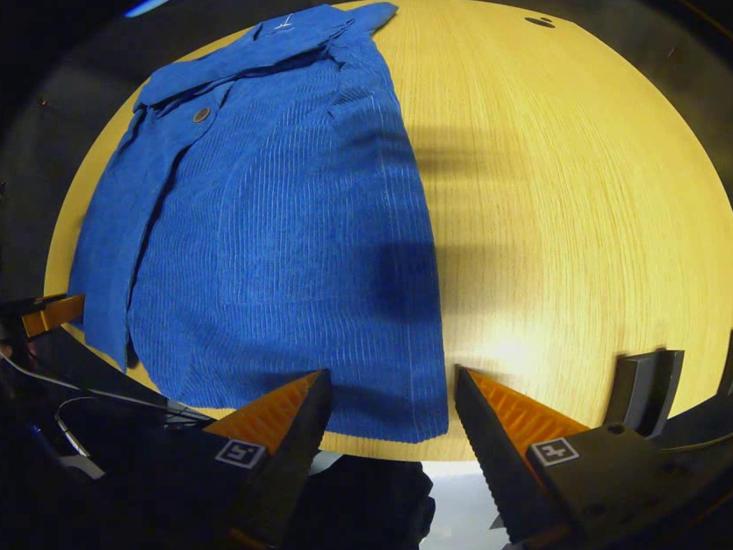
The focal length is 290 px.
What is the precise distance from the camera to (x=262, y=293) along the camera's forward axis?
5.99 inches

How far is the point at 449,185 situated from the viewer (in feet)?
0.505

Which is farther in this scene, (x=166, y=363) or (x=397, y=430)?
(x=166, y=363)

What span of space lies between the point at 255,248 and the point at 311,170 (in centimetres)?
6.5

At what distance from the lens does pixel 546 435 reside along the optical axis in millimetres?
71

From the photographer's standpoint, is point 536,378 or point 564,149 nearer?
point 536,378

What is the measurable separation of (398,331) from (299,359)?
5.5cm

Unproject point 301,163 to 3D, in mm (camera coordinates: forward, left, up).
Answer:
(170, 44, 83)

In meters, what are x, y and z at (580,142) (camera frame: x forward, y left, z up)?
(0.141, -0.156, 0.112)

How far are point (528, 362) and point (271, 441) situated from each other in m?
0.128

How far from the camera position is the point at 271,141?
18.0 centimetres

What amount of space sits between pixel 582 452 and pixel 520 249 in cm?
11.9

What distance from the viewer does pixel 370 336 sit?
136mm

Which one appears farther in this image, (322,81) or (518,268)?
(322,81)

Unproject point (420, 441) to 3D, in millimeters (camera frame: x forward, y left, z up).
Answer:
(121, -27, -98)

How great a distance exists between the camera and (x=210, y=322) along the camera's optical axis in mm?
154

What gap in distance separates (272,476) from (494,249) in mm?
152

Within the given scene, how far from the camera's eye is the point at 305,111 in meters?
0.185

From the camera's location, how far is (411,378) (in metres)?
0.128

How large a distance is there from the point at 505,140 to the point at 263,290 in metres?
0.189

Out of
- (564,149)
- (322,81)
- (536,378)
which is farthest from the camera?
(322,81)

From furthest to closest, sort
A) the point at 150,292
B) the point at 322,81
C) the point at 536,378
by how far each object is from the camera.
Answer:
the point at 322,81 > the point at 150,292 > the point at 536,378

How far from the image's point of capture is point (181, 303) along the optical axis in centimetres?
16.0
